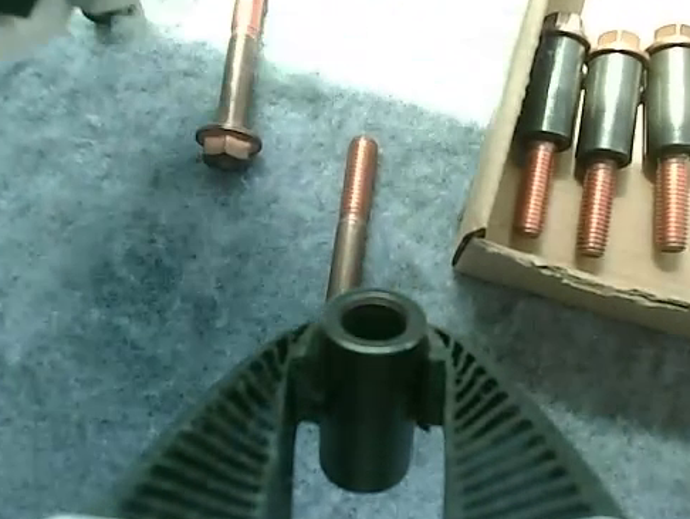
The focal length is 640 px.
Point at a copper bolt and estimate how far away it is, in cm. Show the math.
Position in the image: (598, 188)
Edge pixels: (590, 257), (602, 159)
Span in pixels = sqrt((602 - 590)^2 + (257 - 159)^2) = 99 px
True span ≈ 3.2 cm
Depth = focal length * true span / span in pixels = 640 * 3.2 / 99 = 20.7 cm
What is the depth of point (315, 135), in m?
0.22
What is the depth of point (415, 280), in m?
0.20
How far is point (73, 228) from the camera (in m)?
0.20
